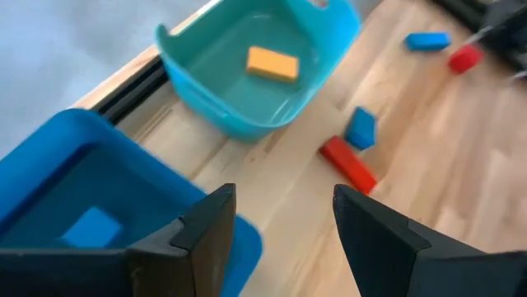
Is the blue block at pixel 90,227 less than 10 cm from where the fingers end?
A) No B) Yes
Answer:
A
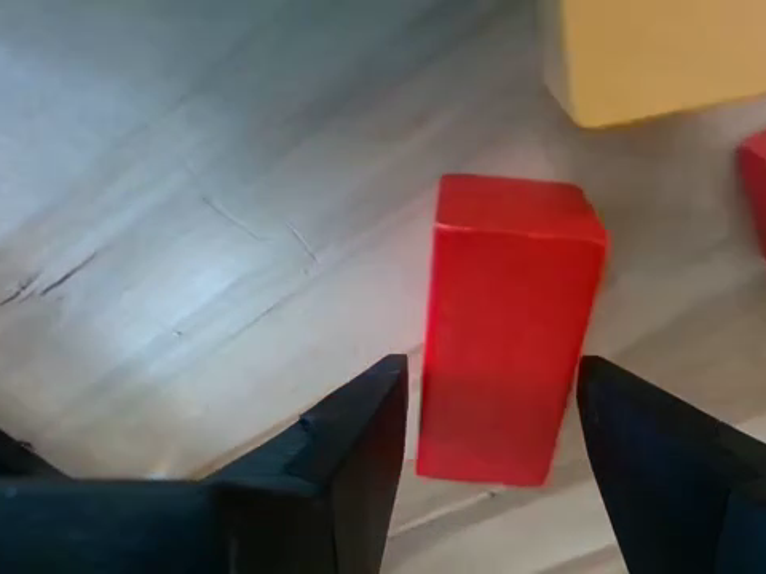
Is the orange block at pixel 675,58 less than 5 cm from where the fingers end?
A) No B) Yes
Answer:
A
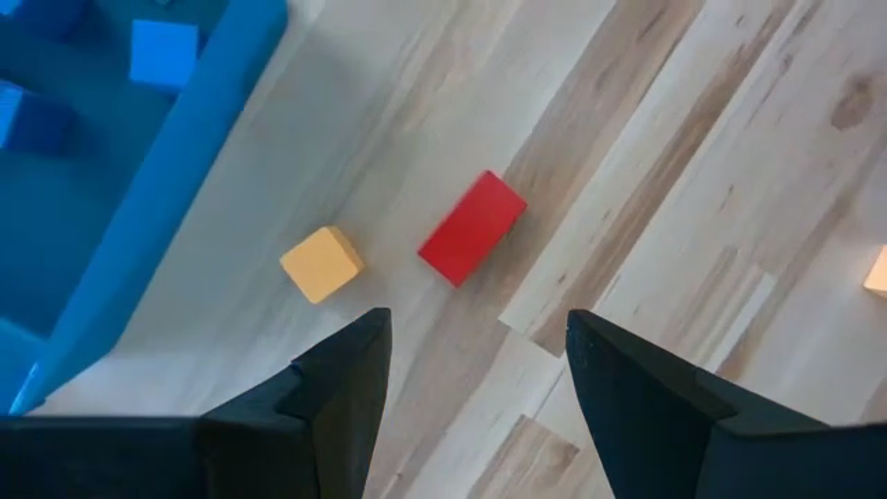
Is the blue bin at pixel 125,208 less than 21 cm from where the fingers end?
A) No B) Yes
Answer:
B
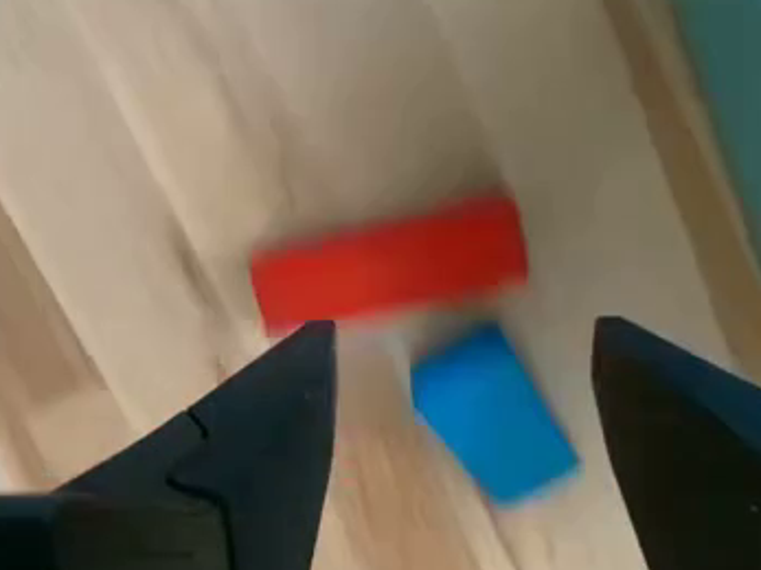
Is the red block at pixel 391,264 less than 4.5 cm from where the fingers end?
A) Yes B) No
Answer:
B
